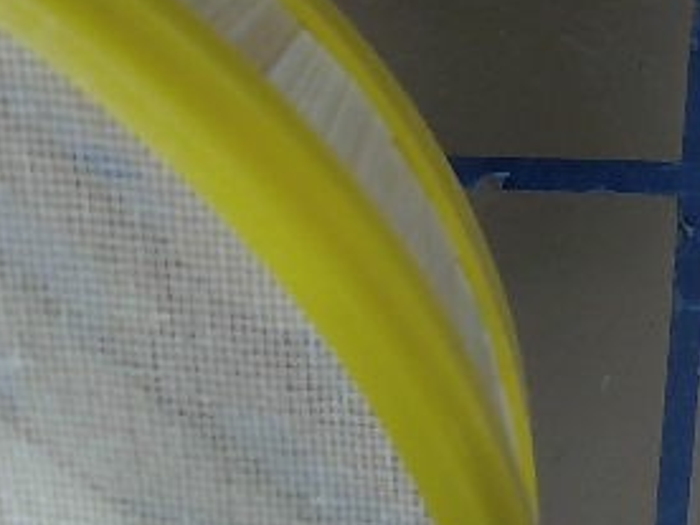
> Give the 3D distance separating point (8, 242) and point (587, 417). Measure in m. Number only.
0.235
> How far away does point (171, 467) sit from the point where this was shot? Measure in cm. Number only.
17.2
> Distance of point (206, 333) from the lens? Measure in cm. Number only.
16.2
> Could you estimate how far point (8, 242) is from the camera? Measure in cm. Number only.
16.5
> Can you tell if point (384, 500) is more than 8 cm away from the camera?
Yes
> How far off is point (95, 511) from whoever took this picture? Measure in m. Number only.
0.178
